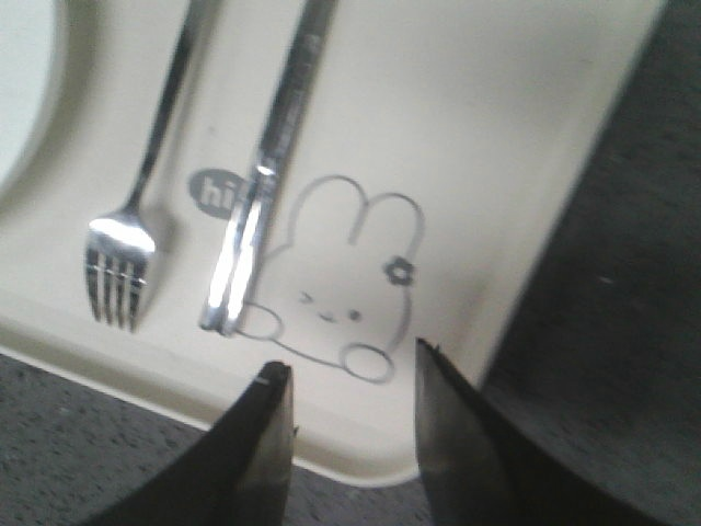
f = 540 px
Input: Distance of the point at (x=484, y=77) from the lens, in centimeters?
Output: 18.7 cm
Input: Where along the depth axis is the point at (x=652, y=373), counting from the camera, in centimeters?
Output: 19.4 cm
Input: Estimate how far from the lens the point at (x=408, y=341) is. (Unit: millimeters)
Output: 202 mm
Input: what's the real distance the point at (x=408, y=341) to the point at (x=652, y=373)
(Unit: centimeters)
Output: 8.7 cm
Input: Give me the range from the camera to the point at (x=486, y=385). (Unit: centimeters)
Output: 20.1 cm
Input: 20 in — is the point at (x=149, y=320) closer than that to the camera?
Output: yep
